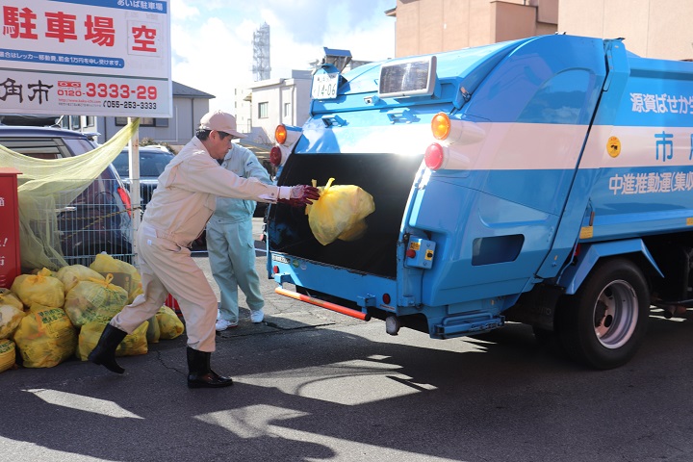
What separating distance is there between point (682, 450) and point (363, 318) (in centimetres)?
206

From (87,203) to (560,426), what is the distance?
442 centimetres

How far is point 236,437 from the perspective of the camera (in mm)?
4098

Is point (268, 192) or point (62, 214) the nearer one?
point (268, 192)

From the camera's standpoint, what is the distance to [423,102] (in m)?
4.76

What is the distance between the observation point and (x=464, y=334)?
467cm

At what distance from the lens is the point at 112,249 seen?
665cm

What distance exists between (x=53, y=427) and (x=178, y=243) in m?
1.38

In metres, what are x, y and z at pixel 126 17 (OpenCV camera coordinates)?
(-1.99, -1.93, 6.49)

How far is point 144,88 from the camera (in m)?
6.68

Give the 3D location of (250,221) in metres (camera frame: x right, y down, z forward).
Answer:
(-0.89, -0.08, 6.64)

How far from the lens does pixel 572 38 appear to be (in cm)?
482

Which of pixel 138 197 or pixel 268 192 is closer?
pixel 268 192

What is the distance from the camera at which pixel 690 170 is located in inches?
226

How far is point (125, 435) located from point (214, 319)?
1064mm

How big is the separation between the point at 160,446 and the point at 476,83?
2.87 meters

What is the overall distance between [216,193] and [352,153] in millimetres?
1085

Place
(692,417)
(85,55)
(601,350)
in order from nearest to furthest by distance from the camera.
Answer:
(692,417)
(601,350)
(85,55)

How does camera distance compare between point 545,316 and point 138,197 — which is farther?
point 138,197

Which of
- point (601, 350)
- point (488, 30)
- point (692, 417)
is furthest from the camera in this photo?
point (488, 30)

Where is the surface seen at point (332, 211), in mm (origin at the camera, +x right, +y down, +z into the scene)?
(-95, -134, 4863)

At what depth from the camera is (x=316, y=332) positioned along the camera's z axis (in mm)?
6562

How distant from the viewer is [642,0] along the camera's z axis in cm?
1430
